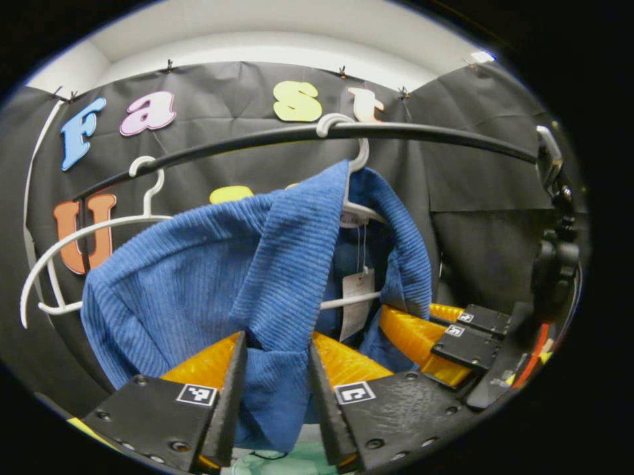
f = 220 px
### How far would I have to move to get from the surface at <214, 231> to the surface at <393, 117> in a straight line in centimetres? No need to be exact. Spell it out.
Ninety-eight centimetres

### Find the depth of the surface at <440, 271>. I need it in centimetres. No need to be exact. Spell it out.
Seventy-eight centimetres

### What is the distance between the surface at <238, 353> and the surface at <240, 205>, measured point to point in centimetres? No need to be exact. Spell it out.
Nine centimetres

